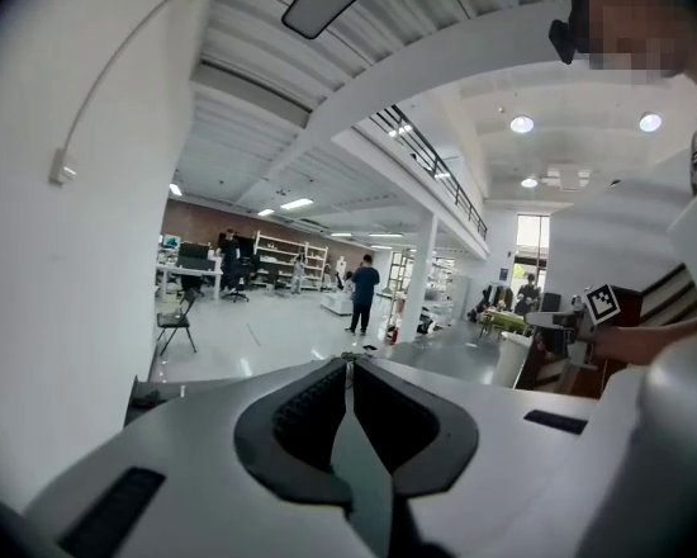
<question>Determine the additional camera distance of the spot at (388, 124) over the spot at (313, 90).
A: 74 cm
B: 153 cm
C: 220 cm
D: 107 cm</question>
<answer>D</answer>
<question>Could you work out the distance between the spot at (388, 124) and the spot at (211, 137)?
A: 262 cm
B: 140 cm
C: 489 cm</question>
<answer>A</answer>
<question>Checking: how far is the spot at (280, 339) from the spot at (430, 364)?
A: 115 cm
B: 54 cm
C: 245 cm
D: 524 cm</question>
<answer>C</answer>
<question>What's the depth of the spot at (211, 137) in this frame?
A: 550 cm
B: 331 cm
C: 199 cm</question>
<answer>C</answer>
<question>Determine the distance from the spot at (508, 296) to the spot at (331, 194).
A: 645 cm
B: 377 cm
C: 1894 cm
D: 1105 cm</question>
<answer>A</answer>
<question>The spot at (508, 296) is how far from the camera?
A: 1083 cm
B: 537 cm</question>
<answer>B</answer>
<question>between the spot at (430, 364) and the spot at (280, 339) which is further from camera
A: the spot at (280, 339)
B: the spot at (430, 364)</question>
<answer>A</answer>
